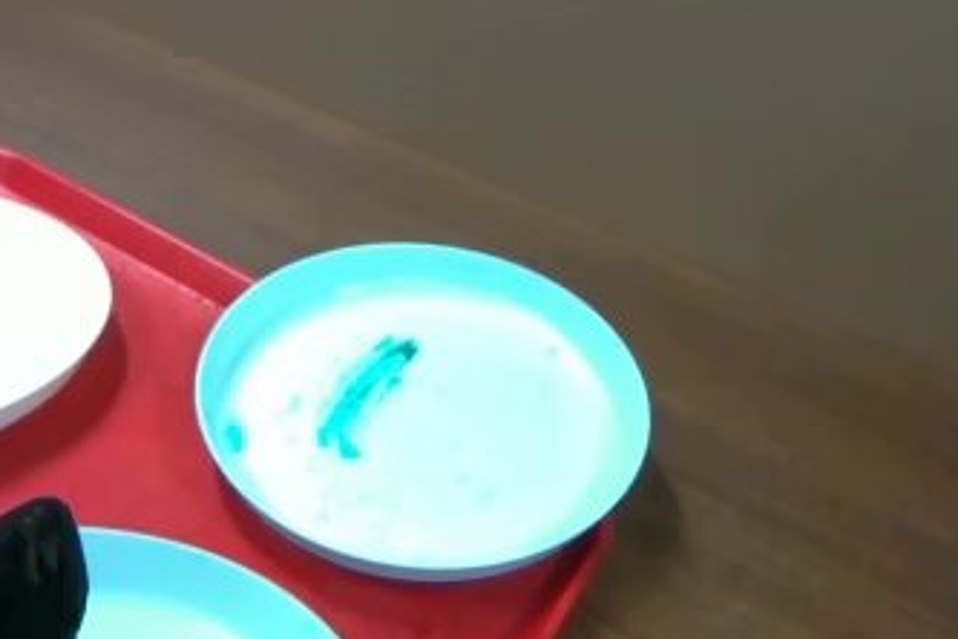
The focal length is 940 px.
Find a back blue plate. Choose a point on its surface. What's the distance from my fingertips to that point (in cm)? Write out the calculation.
Where the fingertips would meet: pixel (530, 546), depth ≈ 9.5 cm
Back blue plate: pixel (427, 404), depth ≈ 39.9 cm
Forward = object depth - fingertip depth = 39.9 - 9.5 = 30.4 cm
Right of the fingertips ≈ -4.5 cm
Down from the fingertips ≈ 5.1 cm
Distance = √(forward² + right² + down²) = √(30.4² + (-4.5)² + 5.1²) = 31.2 cm
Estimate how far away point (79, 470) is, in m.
0.335
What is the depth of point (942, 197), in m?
0.571
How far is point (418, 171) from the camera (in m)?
0.665
